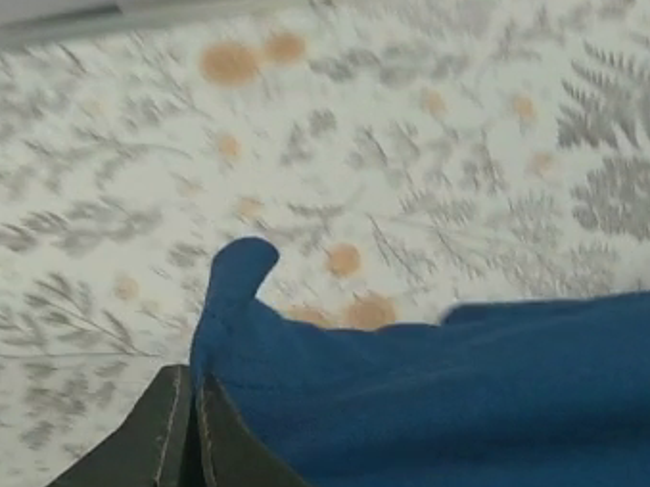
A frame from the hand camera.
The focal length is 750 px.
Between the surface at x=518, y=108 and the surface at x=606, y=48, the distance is 84mm.
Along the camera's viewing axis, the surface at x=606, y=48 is 554mm out.
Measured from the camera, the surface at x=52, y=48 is 506mm away.
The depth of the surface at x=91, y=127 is 479mm.
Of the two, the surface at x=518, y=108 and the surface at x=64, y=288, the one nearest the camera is the surface at x=64, y=288.
